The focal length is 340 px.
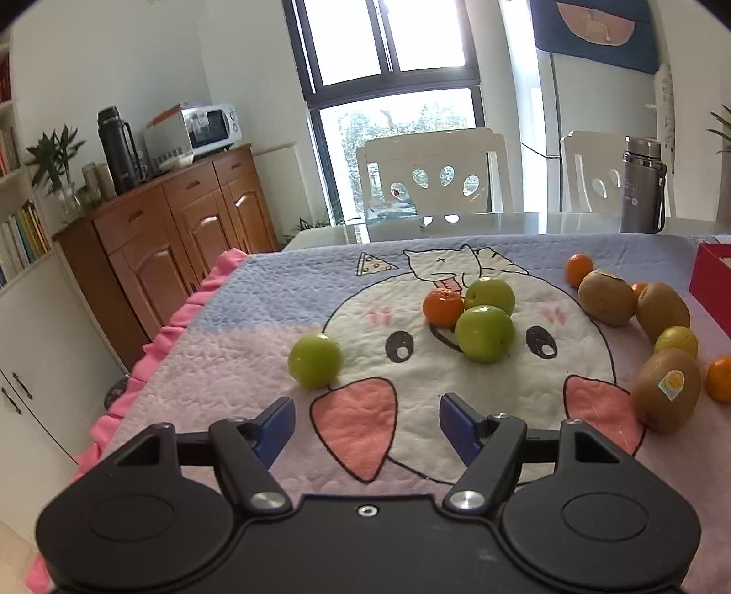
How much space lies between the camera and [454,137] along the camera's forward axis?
71.2 centimetres

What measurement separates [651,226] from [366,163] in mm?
646

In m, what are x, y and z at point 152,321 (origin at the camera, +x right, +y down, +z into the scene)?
(-0.834, 0.008, 1.136)

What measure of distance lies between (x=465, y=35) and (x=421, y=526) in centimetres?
209.4

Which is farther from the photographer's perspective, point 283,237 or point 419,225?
point 283,237

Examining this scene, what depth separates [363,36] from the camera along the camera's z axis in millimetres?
1436

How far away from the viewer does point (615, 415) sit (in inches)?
7.93

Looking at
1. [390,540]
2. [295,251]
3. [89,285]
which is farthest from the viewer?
[89,285]

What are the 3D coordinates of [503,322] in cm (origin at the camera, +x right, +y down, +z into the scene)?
(11.2, 0.3, 26.6)

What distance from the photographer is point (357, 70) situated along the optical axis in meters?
1.577

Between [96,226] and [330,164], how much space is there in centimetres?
147.4

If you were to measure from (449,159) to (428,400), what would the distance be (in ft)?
2.203

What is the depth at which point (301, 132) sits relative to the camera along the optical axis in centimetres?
181.3

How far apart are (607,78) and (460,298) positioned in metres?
1.236

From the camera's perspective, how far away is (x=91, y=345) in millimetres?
1134

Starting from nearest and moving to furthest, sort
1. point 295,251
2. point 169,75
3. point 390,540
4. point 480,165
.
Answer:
point 390,540
point 295,251
point 480,165
point 169,75

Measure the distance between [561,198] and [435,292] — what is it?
1.131 m

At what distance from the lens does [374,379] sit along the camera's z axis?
29.0 centimetres

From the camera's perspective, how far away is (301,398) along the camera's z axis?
0.930 feet

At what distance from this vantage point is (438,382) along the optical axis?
27.3 cm

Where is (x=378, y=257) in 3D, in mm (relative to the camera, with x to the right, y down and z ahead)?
(16, -85, 469)

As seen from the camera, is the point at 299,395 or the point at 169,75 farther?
the point at 169,75

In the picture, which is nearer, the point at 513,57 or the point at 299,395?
the point at 299,395
